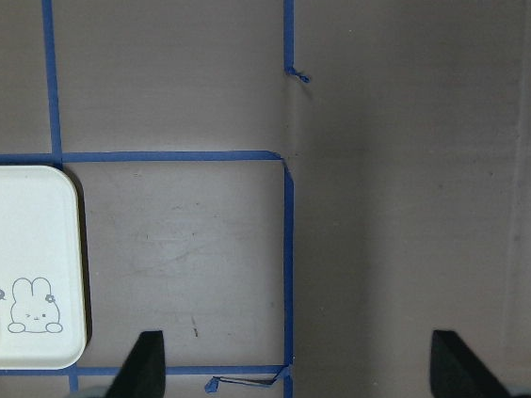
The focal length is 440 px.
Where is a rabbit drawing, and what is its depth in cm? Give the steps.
Pixel: (35, 312)
Opposite edges: (12, 305), (56, 305)
Apparent span = 56 − 12 = 44 px
True span ≈ 4.8 cm
Distance = focal length × true span ÷ apparent span = 440 × 4.8 ÷ 44 = 48.0 cm
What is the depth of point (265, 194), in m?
0.461
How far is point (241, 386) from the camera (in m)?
0.491
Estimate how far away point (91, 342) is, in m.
0.483
